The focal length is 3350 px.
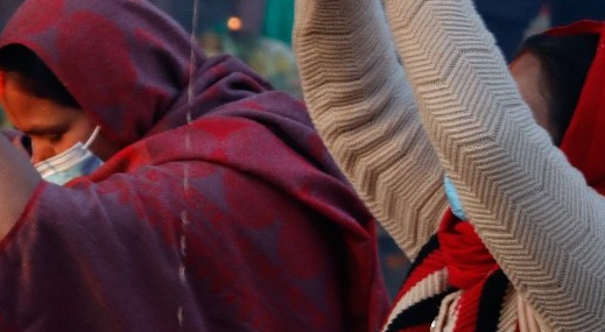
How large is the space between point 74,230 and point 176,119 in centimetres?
69

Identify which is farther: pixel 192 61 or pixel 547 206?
pixel 192 61

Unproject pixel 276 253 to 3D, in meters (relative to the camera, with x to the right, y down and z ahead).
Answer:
(-0.03, 0.11, 4.26)

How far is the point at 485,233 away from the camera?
3168 millimetres

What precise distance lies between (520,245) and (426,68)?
0.20m

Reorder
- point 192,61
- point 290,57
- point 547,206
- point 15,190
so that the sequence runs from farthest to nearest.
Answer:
point 290,57
point 192,61
point 15,190
point 547,206

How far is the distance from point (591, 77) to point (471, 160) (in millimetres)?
241

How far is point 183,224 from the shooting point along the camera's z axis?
408 centimetres

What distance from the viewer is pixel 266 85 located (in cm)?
474

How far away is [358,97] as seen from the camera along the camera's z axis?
13.3ft

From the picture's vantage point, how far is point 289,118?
14.8ft

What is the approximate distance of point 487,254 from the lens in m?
3.37

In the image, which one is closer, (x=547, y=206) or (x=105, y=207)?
(x=547, y=206)

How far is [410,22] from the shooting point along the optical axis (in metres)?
3.24

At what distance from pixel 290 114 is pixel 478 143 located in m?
1.45

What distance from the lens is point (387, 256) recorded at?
15.5 meters

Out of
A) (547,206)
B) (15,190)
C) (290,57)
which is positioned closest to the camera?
(547,206)

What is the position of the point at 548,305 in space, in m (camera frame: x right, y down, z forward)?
(0.23, 0.13, 3.17)

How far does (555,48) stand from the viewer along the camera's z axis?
3.45 m

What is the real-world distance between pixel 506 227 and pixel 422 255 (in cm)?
66

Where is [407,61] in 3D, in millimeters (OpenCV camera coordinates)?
(102, -102, 3251)

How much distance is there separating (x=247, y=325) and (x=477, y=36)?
1066 millimetres

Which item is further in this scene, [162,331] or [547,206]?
[162,331]
